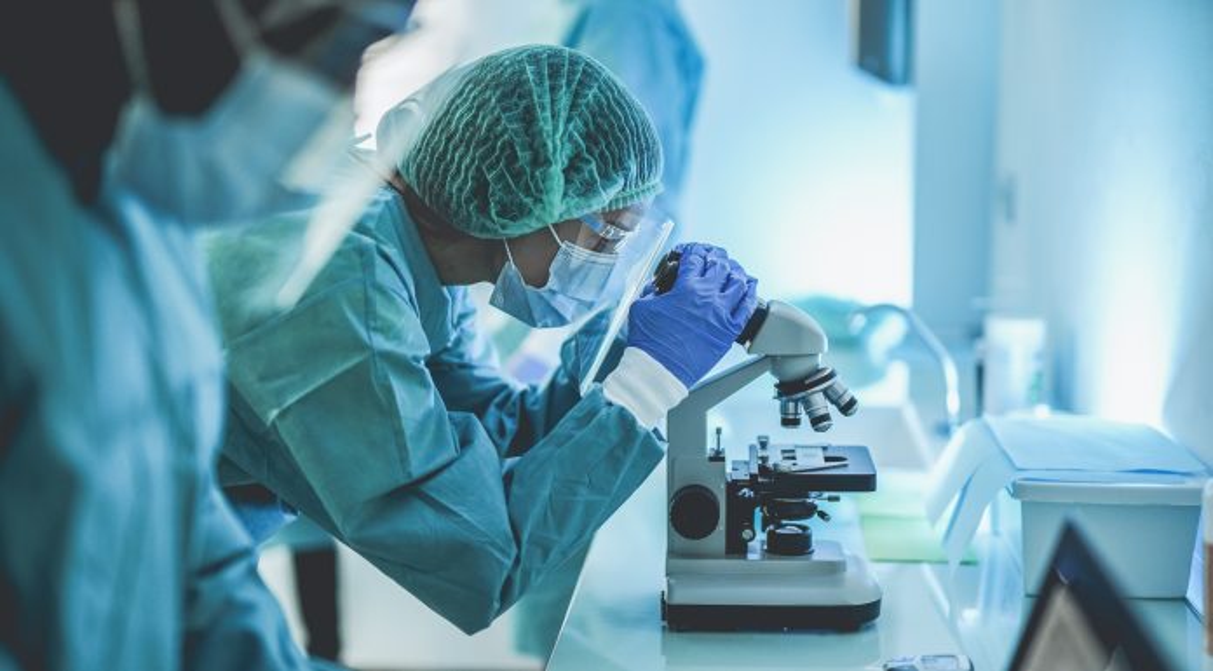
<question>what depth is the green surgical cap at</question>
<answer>1.88m</answer>
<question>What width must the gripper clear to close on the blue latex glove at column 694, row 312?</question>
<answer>0.10m</answer>
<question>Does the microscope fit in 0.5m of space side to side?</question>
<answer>yes</answer>
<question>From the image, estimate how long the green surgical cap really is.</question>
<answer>0.24m</answer>
